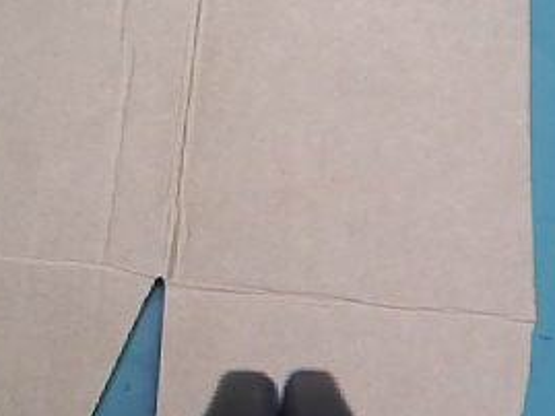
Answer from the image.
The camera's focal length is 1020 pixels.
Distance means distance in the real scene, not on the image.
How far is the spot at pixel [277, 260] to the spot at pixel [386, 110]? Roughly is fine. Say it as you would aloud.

Six centimetres.

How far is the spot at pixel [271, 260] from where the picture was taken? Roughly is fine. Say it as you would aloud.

Twenty-seven centimetres.

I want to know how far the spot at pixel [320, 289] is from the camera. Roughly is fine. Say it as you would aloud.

Twenty-seven centimetres.

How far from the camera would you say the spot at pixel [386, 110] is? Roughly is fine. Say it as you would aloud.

Twenty-nine centimetres.

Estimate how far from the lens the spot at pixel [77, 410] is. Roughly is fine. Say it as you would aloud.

Twenty-five centimetres.

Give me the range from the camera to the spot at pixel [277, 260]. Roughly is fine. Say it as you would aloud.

Twenty-seven centimetres.

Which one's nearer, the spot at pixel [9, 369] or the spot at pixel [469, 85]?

The spot at pixel [9, 369].

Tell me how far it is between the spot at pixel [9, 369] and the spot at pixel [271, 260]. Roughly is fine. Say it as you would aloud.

Seven centimetres.

